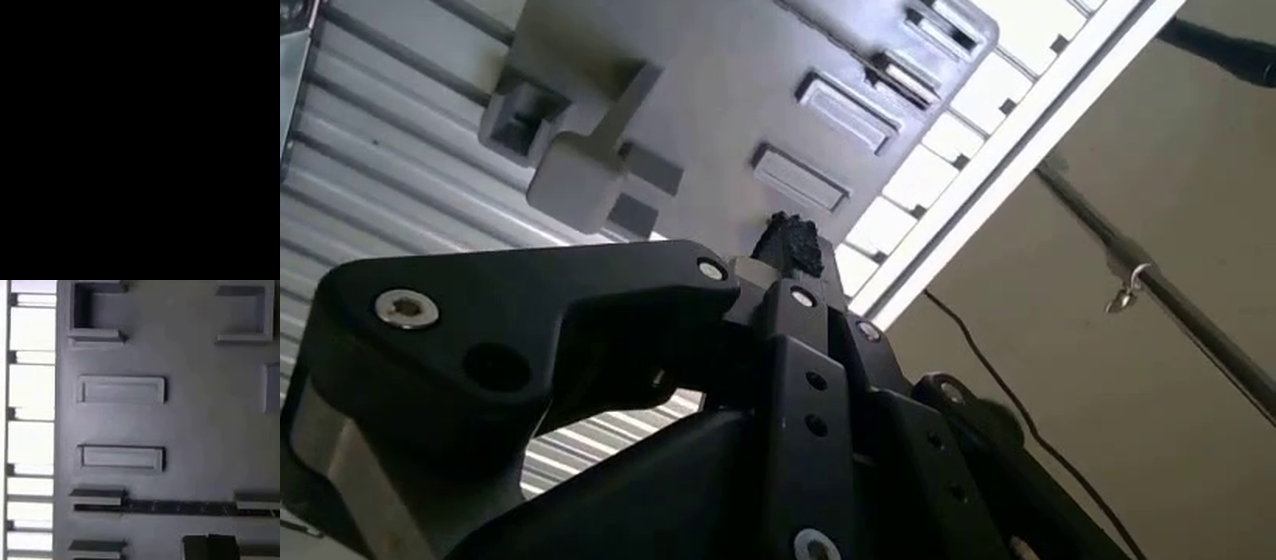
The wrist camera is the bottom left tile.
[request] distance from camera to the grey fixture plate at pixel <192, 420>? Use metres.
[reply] 0.366
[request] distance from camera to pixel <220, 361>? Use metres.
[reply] 0.363
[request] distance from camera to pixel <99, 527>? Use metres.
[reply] 0.374
